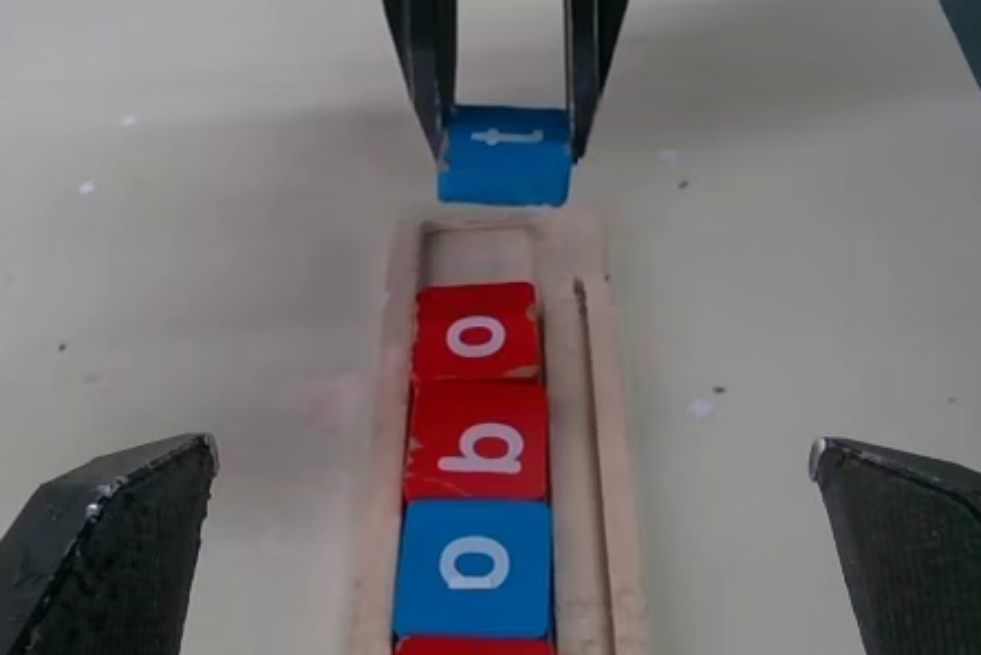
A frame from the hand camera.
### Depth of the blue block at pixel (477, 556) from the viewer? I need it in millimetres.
171 millimetres

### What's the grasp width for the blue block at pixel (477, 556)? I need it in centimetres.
2.9 centimetres

